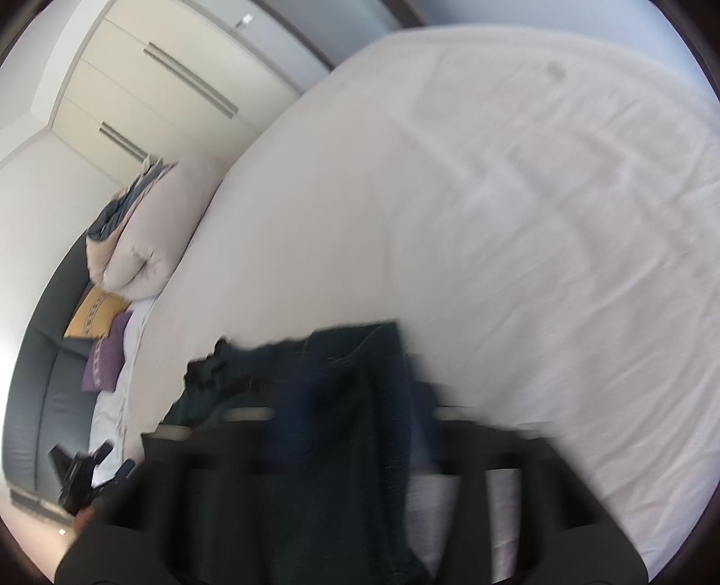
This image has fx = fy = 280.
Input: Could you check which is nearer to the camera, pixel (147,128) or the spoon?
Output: no spoon in this image
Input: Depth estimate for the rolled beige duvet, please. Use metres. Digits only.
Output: 0.69
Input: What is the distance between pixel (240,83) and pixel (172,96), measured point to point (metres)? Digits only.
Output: 0.53
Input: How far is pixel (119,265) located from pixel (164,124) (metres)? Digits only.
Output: 1.51
